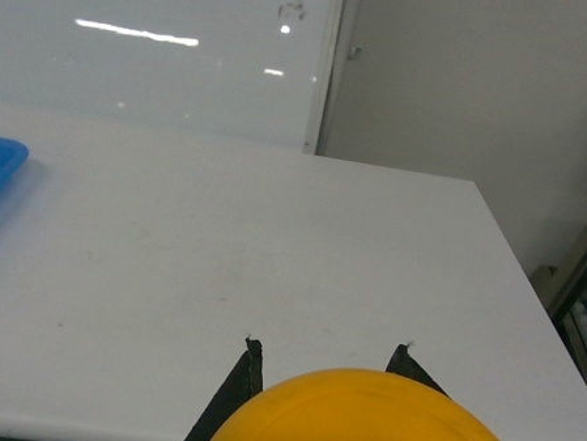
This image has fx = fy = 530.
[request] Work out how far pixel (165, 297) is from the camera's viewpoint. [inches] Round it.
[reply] About 19 inches
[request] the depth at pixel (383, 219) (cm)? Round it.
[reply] About 68 centimetres
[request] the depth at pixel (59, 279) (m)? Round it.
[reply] About 0.48 metres
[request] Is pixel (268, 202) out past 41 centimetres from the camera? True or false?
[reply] True
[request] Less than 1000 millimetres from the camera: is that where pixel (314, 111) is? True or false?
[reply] True
